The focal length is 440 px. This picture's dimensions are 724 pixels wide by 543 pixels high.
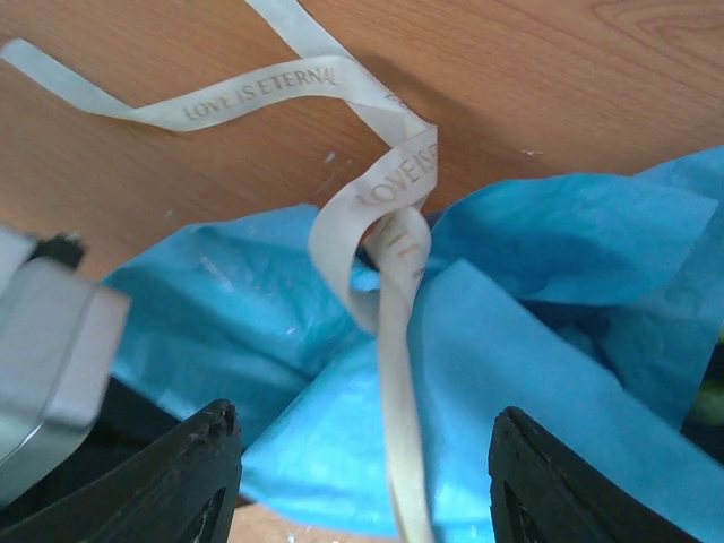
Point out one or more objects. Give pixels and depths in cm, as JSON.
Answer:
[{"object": "paper", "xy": [532, 339], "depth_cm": 13.9}, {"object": "beige ribbon", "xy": [396, 226], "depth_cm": 15.7}]

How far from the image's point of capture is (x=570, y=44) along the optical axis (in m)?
0.23

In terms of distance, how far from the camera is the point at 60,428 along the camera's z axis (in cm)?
8.6

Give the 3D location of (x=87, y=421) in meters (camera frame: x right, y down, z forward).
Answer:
(-0.056, 0.031, 0.090)

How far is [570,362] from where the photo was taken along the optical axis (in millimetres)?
136

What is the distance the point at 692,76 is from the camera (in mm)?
215

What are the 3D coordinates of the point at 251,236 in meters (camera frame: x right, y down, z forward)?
(-0.044, -0.013, 0.177)

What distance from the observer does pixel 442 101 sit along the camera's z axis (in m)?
0.25

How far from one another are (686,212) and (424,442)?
0.12 meters

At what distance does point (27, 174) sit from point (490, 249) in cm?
35.8

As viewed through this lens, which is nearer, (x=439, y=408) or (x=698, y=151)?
(x=439, y=408)

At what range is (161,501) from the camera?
0.202 feet

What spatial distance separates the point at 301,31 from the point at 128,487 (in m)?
0.29

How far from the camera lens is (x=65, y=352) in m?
0.09

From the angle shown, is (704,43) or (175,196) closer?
(704,43)

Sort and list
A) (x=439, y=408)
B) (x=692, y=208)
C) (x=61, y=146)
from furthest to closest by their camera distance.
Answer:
(x=61, y=146) > (x=692, y=208) > (x=439, y=408)

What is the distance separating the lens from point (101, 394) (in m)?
0.09

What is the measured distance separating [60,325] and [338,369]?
82 millimetres
